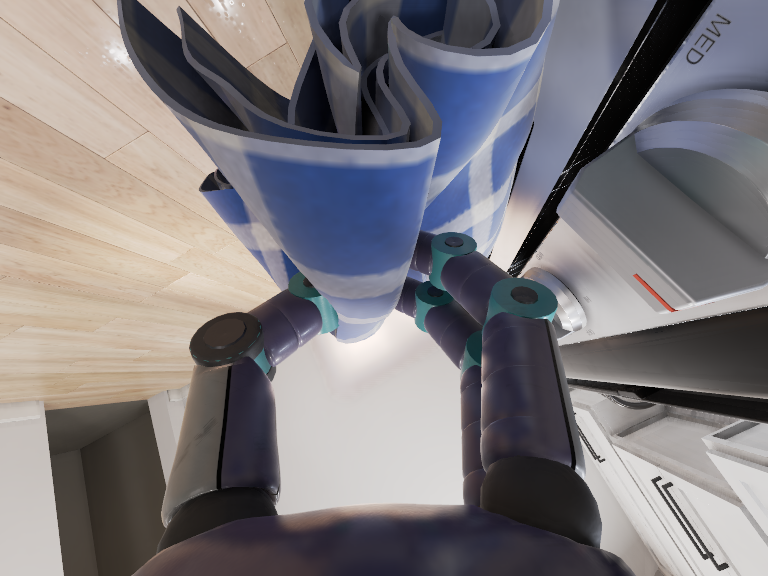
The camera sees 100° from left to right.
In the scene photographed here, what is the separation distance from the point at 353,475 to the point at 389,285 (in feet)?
8.588

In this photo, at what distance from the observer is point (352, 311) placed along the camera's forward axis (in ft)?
0.264

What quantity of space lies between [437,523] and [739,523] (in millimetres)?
1437

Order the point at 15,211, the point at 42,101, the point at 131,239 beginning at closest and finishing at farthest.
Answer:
the point at 42,101 < the point at 15,211 < the point at 131,239

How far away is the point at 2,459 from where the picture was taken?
157.6 centimetres

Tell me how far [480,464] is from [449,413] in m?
2.396

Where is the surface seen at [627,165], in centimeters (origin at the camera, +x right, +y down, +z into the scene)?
(7.3, -3.7, 9.5)

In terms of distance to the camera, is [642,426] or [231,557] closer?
[231,557]

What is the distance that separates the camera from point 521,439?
49 mm

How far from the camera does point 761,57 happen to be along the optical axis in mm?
73

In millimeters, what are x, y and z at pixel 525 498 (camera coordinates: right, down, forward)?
(19, 28, 43)

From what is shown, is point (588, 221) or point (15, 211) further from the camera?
point (15, 211)

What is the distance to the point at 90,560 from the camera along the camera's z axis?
8.749 feet

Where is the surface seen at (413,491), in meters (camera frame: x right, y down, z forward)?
(0.202, 1.396, 2.194)

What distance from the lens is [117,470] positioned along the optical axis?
285.3cm

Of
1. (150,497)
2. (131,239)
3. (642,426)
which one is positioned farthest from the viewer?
(150,497)

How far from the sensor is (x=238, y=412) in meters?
0.063

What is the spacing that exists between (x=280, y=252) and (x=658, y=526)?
2.240m

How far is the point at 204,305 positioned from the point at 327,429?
1313 mm

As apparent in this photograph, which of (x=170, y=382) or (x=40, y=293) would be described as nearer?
(x=40, y=293)

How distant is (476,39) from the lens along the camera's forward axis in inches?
2.26

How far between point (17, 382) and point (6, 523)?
63.8cm

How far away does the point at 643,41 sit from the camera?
9.4 centimetres
